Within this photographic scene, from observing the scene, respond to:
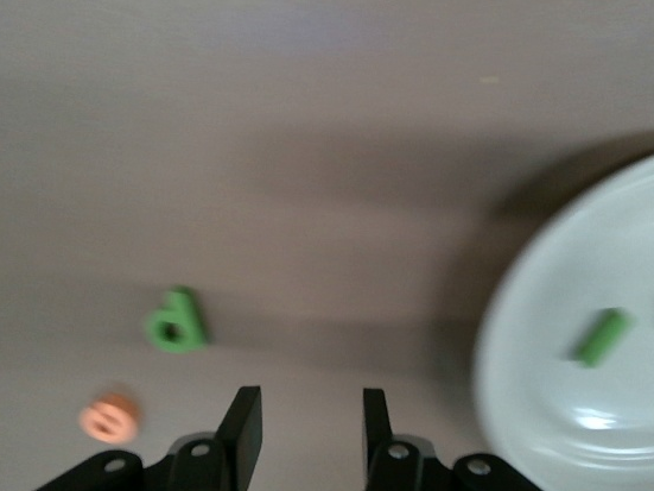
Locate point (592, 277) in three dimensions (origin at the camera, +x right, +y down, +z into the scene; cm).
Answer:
(12.4, 1.5, 20.8)

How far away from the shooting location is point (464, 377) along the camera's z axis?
0.792ft

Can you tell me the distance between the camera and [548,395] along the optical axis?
0.762ft

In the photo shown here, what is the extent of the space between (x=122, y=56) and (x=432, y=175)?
14.0 cm

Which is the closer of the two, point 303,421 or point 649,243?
point 649,243

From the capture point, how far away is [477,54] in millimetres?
184

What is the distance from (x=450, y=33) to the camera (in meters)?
0.182

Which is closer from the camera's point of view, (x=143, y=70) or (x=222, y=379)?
(x=143, y=70)

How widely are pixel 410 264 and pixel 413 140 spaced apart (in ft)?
0.191

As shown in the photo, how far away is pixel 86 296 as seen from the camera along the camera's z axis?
9.27 inches

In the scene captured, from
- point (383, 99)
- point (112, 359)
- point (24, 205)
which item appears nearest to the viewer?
point (383, 99)

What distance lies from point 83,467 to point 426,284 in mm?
158

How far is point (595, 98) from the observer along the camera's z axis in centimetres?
18.8

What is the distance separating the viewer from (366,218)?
0.212 meters

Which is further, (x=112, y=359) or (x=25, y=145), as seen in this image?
(x=112, y=359)

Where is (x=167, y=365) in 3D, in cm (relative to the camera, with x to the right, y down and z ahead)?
(-8.5, 6.4, 24.8)

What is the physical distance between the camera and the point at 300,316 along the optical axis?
233mm

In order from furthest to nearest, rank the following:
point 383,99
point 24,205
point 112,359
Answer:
point 112,359 > point 24,205 > point 383,99

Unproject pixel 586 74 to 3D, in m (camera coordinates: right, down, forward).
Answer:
(0.108, -0.071, 0.185)

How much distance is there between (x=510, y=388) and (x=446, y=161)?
120 mm

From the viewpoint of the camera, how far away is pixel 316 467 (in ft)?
0.883

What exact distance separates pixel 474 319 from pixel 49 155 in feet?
0.704

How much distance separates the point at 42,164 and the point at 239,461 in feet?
0.543
